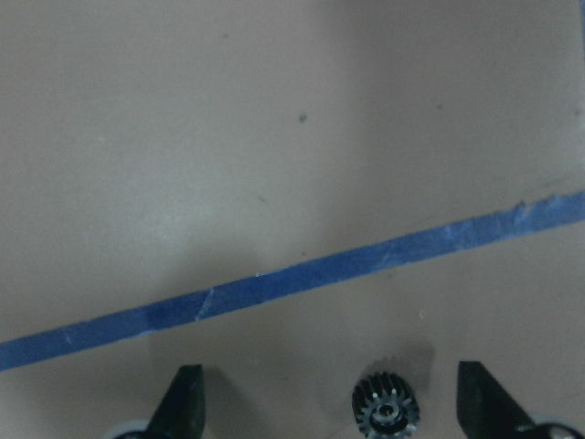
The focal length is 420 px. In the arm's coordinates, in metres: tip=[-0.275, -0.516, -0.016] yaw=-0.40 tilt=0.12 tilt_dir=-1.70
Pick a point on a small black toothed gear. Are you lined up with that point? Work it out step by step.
Small black toothed gear: at (385, 404)
Spot straight below the gripper: (327, 372)
Gap right in the picture: about 0.018 m
Gap up in the picture: about -0.001 m
Picture right, in the arm's axes = (cos(yaw), sin(yaw)) = (cos(-0.40), sin(-0.40)) = (0.921, -0.389)
Picture up, in the arm's axes = (-sin(yaw), cos(yaw)) = (0.389, 0.921)
Move = gap right * picture right + gap up * picture up = 0.018 * (0.921, -0.389) + (-0.001) * (0.389, 0.921) = (0.016, -0.008) m
Target = tip + move = (-0.275, -0.516) + (0.016, -0.008) = (-0.259, -0.524) m
Length of the move = sqrt(0.016^2 + (-0.008)^2) = 0.018 m
Lined up (within 0.02 m)? 0.018 < 0.02, so yes
